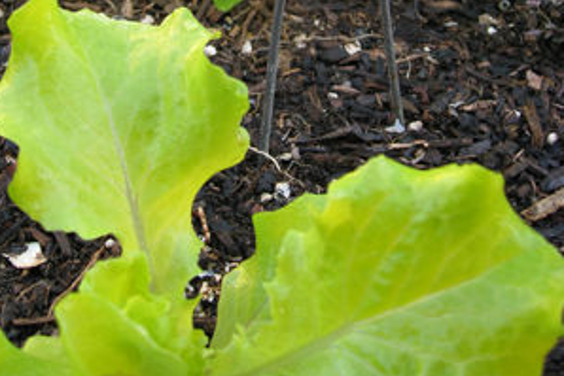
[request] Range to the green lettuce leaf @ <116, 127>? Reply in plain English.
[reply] From the lens, the green lettuce leaf @ <116, 127> is about 35.0 centimeters away.
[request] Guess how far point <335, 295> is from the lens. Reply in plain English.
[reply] Point <335, 295> sits 31.1 centimeters from the camera.
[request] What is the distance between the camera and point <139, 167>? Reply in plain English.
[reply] The depth of point <139, 167> is 35.0 centimeters.
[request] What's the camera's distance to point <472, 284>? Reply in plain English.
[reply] The estimated depth of point <472, 284> from the camera is 30.6 centimeters.
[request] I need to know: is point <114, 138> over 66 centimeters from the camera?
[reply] No
